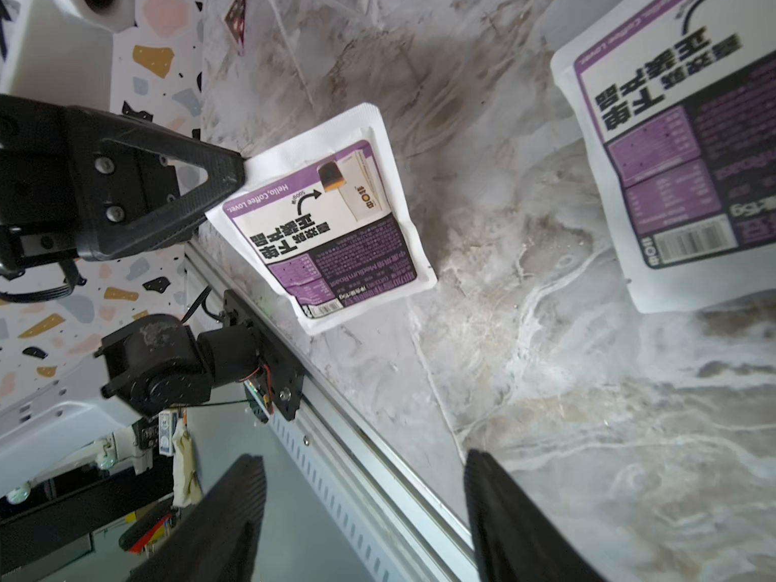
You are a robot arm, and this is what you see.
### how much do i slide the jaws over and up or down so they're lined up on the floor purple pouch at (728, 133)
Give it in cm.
12.5 centimeters right and 7.7 centimeters up

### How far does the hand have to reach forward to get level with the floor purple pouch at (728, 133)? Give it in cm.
6.5 centimeters

